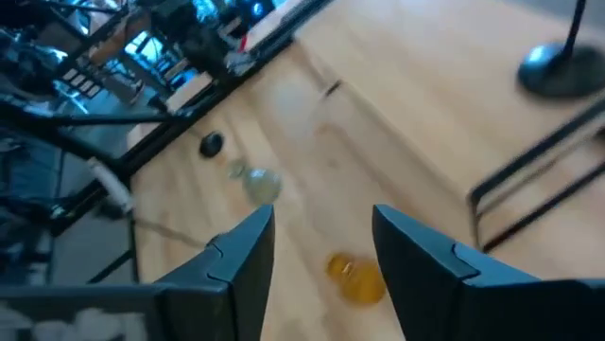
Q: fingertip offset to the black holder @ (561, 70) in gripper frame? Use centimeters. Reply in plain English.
Estimate: 21.6 centimeters to the right, 4.3 centimeters up and 18.3 centimeters forward.
